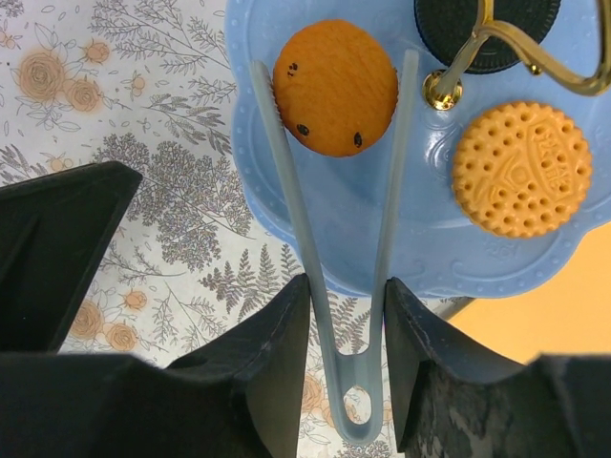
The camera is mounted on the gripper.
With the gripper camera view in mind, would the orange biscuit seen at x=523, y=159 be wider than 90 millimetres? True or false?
false
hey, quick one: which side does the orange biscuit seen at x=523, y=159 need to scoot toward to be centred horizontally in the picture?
left
